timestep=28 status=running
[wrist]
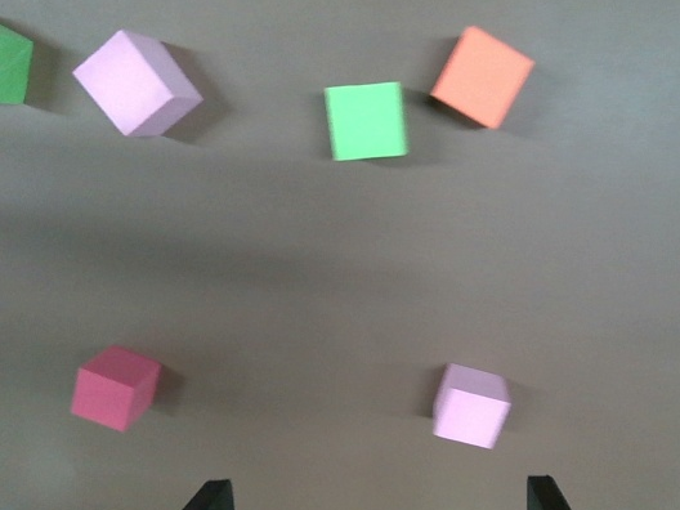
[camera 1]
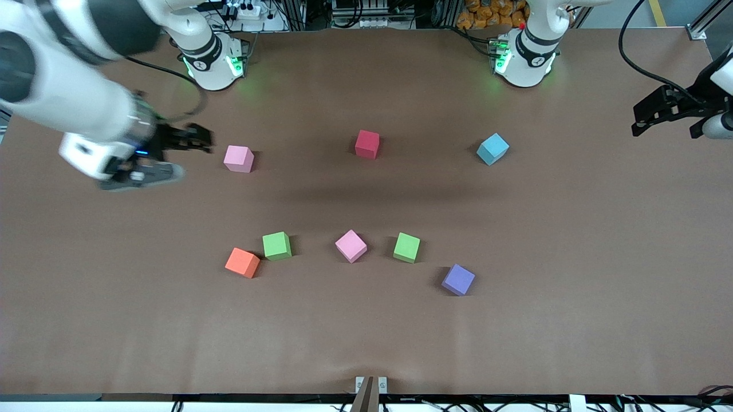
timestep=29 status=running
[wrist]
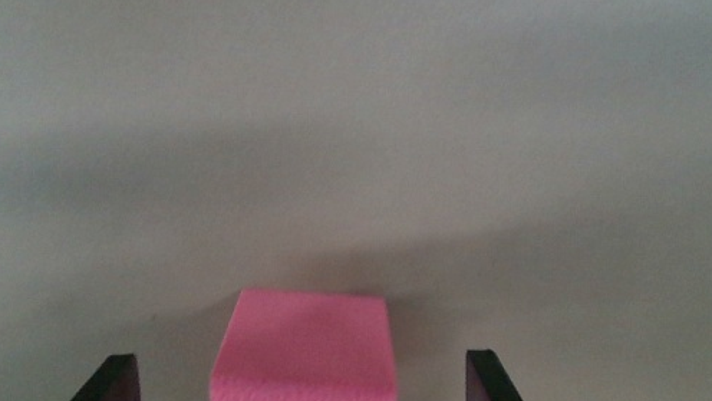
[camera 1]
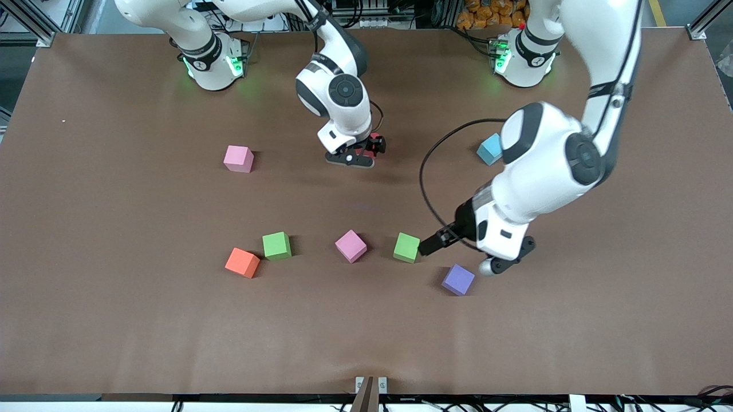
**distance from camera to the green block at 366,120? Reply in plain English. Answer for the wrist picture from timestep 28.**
The green block at 366,120 sits 41.9 centimeters from the camera.

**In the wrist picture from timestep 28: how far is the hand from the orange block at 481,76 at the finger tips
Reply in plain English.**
The straight-line distance between the gripper tips and the orange block at 481,76 is 34.8 centimeters.

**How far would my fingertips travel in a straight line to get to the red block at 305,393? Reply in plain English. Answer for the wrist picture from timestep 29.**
The gap between the jaw tips and the red block at 305,393 is about 1.1 centimeters.

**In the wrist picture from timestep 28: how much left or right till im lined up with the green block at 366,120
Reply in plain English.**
Lining my fingers up with the green block at 366,120 takes a sideways move of 2.8 centimeters to the left.

